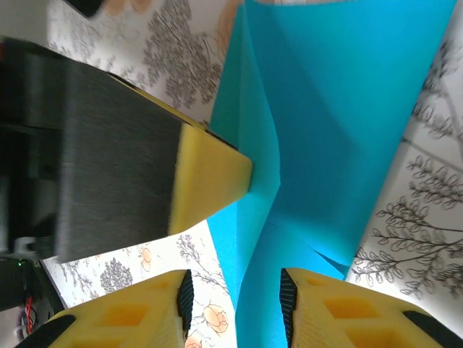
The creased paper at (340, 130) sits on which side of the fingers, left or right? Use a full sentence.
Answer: Relative to the end effector, the creased paper at (340, 130) falls on the right.
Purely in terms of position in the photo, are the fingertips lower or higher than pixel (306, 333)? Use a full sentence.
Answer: The fingertips are higher in the photo.
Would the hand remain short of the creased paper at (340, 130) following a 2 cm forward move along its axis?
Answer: yes
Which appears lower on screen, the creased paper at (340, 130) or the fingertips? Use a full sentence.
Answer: In the photo, the fingertips appear lower than the creased paper at (340, 130).
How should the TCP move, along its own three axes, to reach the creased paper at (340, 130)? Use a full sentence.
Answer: The hand-frame displacement from the fingertips to the creased paper at (340, 130) is 4.2 cm right, 3.9 cm up and 4.1 cm forward.
